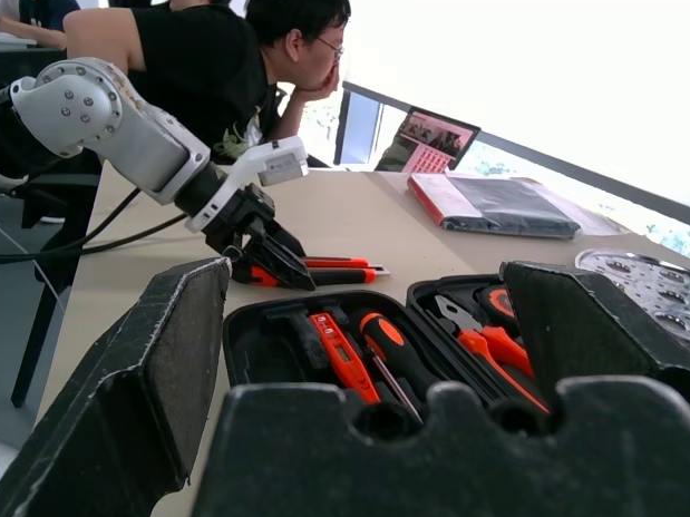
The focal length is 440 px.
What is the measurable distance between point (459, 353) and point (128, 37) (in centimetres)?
83.5

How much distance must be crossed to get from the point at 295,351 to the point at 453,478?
0.278 metres

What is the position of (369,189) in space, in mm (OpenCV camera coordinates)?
(39, -108, 691)

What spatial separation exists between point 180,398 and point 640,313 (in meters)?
0.071

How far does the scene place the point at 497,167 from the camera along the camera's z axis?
3.456 feet

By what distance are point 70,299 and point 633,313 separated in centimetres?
36.2

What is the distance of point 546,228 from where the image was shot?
62.0 centimetres

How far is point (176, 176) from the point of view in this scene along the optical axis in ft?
1.101

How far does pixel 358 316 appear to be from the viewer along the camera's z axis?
351 mm

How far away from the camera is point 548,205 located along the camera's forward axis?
0.691 meters

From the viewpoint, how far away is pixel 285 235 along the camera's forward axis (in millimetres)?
396

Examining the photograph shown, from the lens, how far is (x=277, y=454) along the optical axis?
0.044 meters

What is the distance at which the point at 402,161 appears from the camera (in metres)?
1.134

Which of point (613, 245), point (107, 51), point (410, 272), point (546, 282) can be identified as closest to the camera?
point (546, 282)

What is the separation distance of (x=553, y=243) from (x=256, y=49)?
740mm

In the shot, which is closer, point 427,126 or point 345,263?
point 345,263

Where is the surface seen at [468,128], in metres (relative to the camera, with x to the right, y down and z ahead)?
(0.272, -0.285, 0.965)

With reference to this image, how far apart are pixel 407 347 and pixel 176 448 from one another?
0.256 m

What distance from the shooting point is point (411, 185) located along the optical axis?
694 mm

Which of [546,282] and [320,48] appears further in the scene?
[320,48]

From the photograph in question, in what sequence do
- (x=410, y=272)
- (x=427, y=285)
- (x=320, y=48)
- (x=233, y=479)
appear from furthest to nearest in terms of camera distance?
(x=320, y=48) → (x=410, y=272) → (x=427, y=285) → (x=233, y=479)

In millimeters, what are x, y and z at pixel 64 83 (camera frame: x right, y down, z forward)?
(-182, -114, 280)

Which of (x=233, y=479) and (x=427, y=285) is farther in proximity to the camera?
(x=427, y=285)
